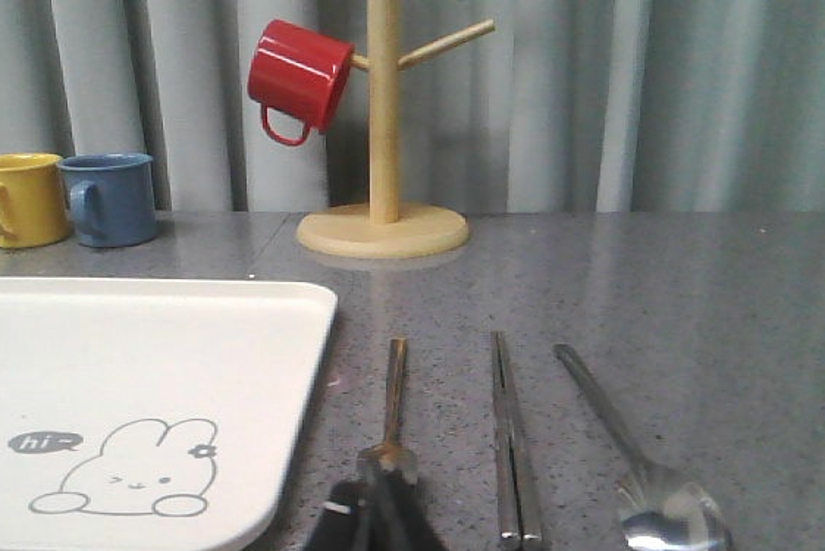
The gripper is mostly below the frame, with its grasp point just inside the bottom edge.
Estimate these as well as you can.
Q1. How far is the tray seen at column 115, row 354 displaced sideways from the gripper fingers, in m?
A1. The horizontal offset in the image from the tool tip to the tray seen at column 115, row 354 is 0.139 metres to the left.

Q2. I wonder which is closer to the gripper fingertips, the silver fork seen at column 394, row 390 or the spoon seen at column 655, row 506.
A2. If you compare the silver fork seen at column 394, row 390 and the spoon seen at column 655, row 506, the one nearest the gripper jaws is the spoon.

Q3. how far is the tray seen at column 115, row 354 in front of gripper along the direction its pointing
In m, please.
A3. The forward offset of the tray seen at column 115, row 354 from the gripper's fingertips along the tool axis is 0.272 metres.

